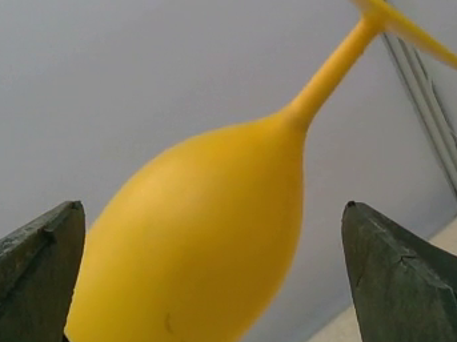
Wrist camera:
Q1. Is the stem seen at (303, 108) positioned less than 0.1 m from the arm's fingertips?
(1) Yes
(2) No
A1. (1) Yes

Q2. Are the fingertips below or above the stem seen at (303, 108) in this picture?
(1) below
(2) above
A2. (1) below

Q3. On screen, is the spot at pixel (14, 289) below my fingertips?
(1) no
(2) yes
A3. (2) yes

